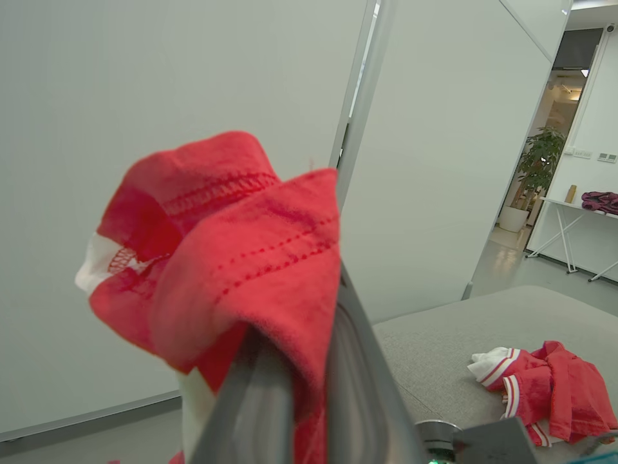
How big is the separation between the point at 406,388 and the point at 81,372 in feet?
1.896

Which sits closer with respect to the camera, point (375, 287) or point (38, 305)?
point (38, 305)

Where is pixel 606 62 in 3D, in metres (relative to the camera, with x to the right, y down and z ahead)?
(3.290, -1.862, 3.314)

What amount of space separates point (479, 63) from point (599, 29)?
412.8 cm

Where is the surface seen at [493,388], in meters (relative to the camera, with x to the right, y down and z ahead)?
(0.291, 0.246, 0.500)

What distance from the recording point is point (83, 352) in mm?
551

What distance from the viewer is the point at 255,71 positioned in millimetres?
556

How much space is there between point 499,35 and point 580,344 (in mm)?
919

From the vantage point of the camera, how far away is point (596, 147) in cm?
342.9

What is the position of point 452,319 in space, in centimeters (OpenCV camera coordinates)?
(32.7, 19.9, 72.6)

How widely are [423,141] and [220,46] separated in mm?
648

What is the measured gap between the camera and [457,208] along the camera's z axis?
3.914 feet

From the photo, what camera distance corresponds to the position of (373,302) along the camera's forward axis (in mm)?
1072

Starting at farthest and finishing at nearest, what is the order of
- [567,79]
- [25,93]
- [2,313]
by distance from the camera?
1. [567,79]
2. [2,313]
3. [25,93]

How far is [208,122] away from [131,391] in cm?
56.3

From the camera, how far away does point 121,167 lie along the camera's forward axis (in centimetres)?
48.4

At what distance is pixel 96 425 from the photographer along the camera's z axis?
2.106 ft

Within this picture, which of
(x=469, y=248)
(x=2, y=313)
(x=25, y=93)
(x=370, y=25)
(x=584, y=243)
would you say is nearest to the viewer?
(x=25, y=93)

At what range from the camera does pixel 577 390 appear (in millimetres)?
427

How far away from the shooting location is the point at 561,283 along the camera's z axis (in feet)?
10.290

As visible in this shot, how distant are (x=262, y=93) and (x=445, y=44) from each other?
57.4 centimetres

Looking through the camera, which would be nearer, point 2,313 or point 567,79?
point 2,313

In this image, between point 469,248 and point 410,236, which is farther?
point 469,248
